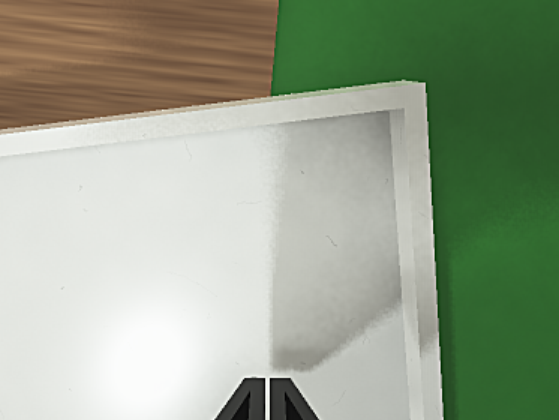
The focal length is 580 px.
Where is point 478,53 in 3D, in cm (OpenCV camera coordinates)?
(4.2, -3.3, 12.2)

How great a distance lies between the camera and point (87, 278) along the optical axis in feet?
0.423

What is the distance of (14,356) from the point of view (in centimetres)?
13.4

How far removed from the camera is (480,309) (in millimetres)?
136

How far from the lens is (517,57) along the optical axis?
0.400ft

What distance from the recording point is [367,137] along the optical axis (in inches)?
4.79

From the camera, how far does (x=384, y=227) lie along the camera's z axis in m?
0.127

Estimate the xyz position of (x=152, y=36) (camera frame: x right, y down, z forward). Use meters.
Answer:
(-0.027, -0.036, 0.119)

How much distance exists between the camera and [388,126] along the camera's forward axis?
0.121 m

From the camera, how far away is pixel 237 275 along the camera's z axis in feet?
0.423

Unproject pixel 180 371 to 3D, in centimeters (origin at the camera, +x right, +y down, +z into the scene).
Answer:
(-2.3, 3.8, 13.5)

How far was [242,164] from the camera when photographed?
0.403 feet
